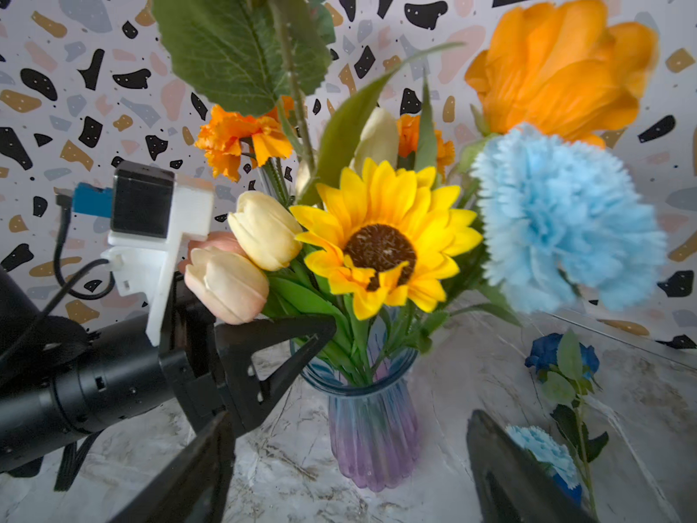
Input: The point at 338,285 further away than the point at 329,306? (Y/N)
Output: N
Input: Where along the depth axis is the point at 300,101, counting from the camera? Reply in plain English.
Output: The scene depth at the point at 300,101 is 13 cm.
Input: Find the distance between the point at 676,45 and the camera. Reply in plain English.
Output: The scene depth at the point at 676,45 is 27 cm.
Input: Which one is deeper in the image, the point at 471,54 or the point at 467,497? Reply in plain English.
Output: Of the point at 467,497 and the point at 471,54, the more distant from the viewpoint is the point at 471,54.
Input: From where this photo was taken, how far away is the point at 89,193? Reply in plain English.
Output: The distance from the camera to the point at 89,193 is 15 cm.
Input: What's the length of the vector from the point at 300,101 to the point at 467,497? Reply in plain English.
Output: The segment joining the point at 300,101 and the point at 467,497 has a length of 39 cm.
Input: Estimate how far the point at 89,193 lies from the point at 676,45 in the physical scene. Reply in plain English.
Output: The distance separating the point at 676,45 and the point at 89,193 is roughly 49 cm.
